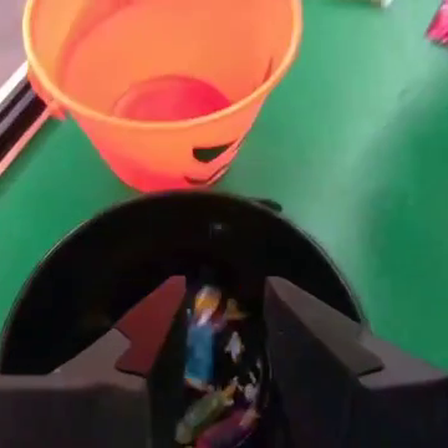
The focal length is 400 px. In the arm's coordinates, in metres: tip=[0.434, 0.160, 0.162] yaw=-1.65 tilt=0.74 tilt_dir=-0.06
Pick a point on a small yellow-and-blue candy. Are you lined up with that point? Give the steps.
Small yellow-and-blue candy: at (204, 326)
Where the gripper would land if lowered vertically: (215, 351)
Error right in the picture: about -0.006 m
Error up in the picture: about 0.015 m
Picture right, in the arm's axes = (cos(yaw), sin(yaw)) = (cos(-1.65), sin(-1.65)) = (-0.079, -0.997)
Picture up, in the arm's axes = (-sin(yaw), cos(yaw)) = (0.997, -0.079)
Move = error right * picture right + error up * picture up = -0.006 * (-0.079, -0.997) + 0.015 * (0.997, -0.079) = (0.015, 0.005) m
New position = tip + move = (0.434, 0.160) + (0.015, 0.005) = (0.449, 0.165) m
Distance to move = sqrt(0.015^2 + 0.005^2) = 0.016 m
Lined up (within 0.02 m)? 0.016 < 0.02, so yes
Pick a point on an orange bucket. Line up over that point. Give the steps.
Orange bucket: at (166, 101)
Where the gripper would land if lowered vertically: (215, 351)
Error right in the picture: about -0.035 m
Error up in the picture: about 0.191 m
Picture right, in the arm's axes = (cos(yaw), sin(yaw)) = (cos(-1.65), sin(-1.65)) = (-0.079, -0.997)
Picture up, in the arm's axes = (-sin(yaw), cos(yaw)) = (0.997, -0.079)
Move = error right * picture right + error up * picture up = -0.035 * (-0.079, -0.997) + 0.191 * (0.997, -0.079) = (0.193, 0.020) m
New position = tip + move = (0.434, 0.160) + (0.193, 0.020) = (0.627, 0.180) m
Distance to move = sqrt(0.193^2 + 0.020^2) = 0.194 m
Already lined up (within 0.02 m)? 0.194 >= 0.02, so no
